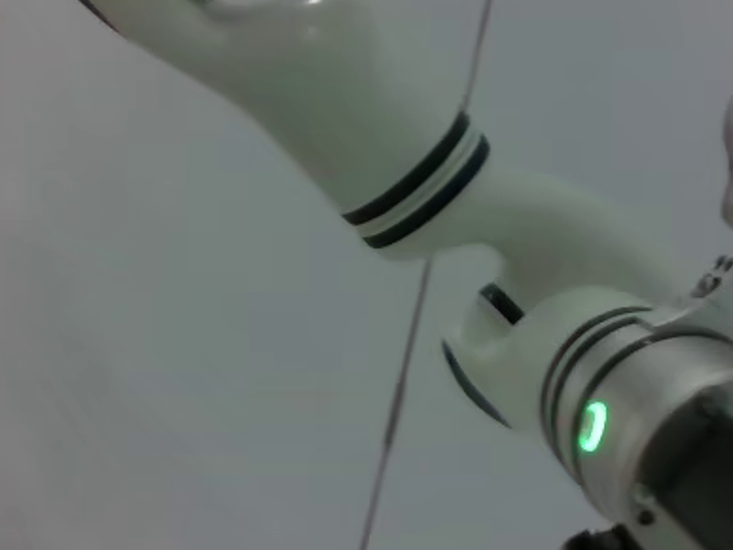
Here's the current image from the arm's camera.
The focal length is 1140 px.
How far from point [17, 169] is point [673, 253] (inches)? Write numbers in words. Seventeen inches
How far from point [599, 179] is point [235, 215] (inches)? Write numbers in words. Nine inches
How far from point [518, 118] is point [50, 52] (inches)? Write numbers in words. Twelve inches
How far is point [565, 6] from where the picture was taken (inches)? Write numbers in words. Twenty-nine inches
Point [50, 52]: more than 13 inches from the lens or not? Reply YES or NO. YES
For this image, determine the depth of point [599, 179]. (Unit: inches) Write numbers in words. Twenty-nine inches
